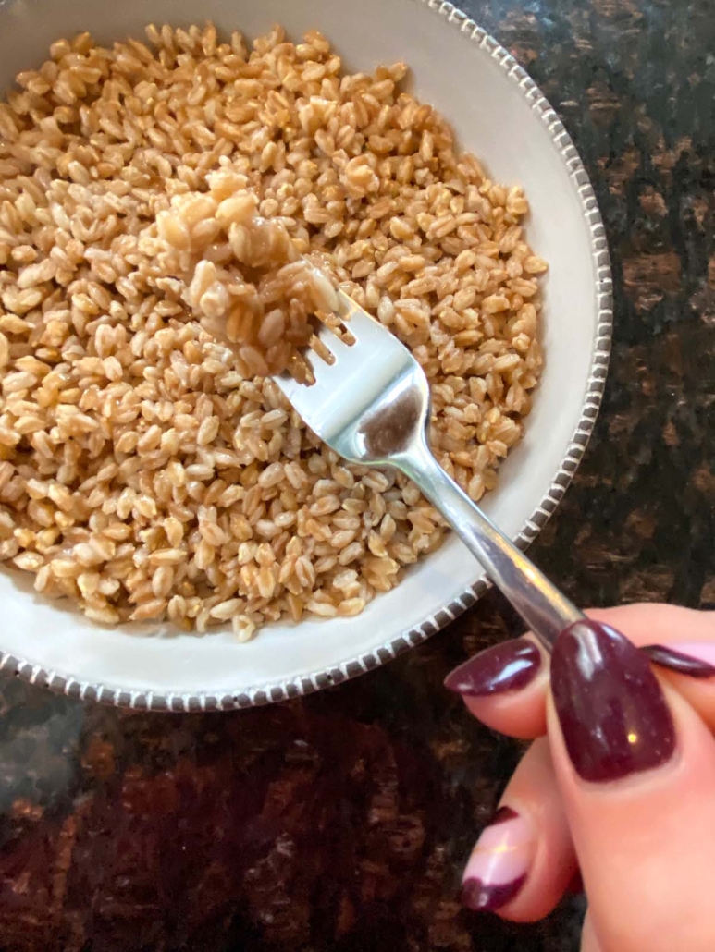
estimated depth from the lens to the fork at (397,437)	222 mm
